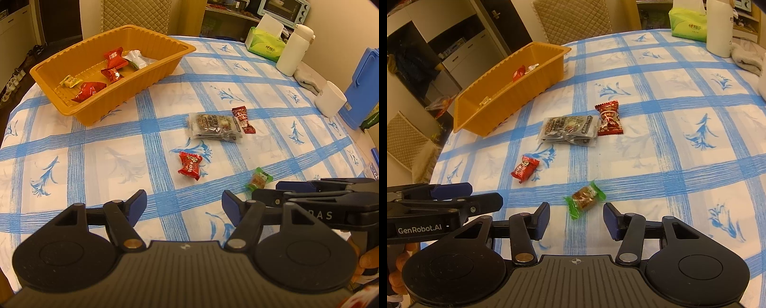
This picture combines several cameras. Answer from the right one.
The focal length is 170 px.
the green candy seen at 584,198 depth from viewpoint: 18.3 cm
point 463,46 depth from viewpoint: 165.4 cm
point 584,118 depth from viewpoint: 23.6 cm
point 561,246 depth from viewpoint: 17.6 cm
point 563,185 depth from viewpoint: 21.4 cm
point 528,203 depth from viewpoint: 21.6 cm
